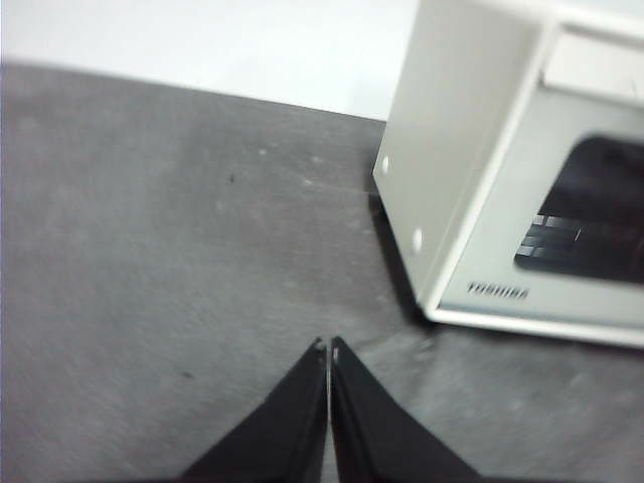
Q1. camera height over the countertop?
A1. 20.8 cm

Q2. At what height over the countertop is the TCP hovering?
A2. 11.8 cm

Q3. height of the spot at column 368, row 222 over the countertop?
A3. 0.0 cm

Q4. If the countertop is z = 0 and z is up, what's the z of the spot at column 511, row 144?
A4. 14.5 cm

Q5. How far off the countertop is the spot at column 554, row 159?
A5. 14.1 cm

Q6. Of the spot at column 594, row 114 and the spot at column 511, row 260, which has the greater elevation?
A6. The spot at column 594, row 114

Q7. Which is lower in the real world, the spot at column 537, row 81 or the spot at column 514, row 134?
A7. The spot at column 514, row 134

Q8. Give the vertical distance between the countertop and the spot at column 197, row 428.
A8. 0.0 cm

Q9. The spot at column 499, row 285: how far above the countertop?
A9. 5.8 cm

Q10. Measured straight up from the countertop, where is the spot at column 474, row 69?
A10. 16.6 cm

